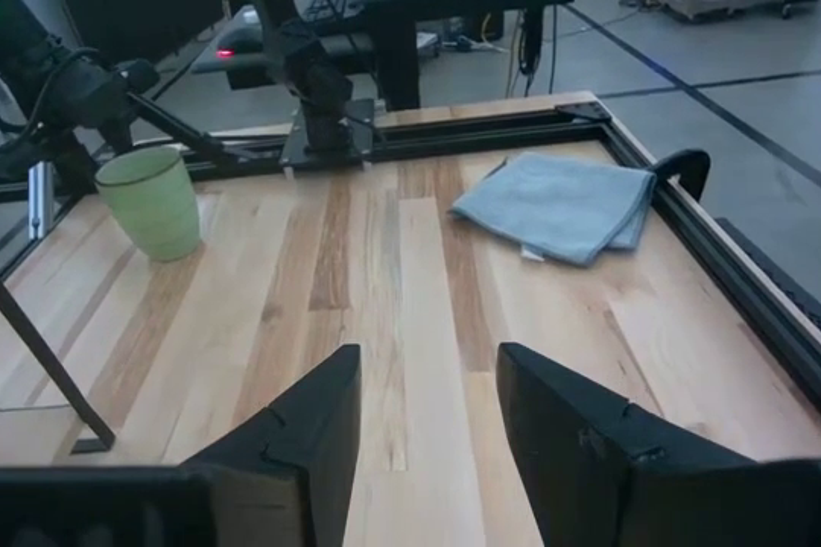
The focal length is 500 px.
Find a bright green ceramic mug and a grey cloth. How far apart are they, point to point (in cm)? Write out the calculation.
Bright green ceramic mug: pixel (145, 180), depth ≈ 48.4 cm
Grey cloth: pixel (560, 204), depth ≈ 52.0 cm
Difference across the image ≈ 42.1 cm
Depth difference = 52.0 - 48.4 = 3.6 cm
Straight-line distance = sqrt(difference across the image^2 + depth difference^2) = sqrt(42.1^2 + 3.6^2) = 42.3 cm
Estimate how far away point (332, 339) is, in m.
0.42
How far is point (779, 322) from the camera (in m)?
0.36
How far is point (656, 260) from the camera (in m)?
0.45
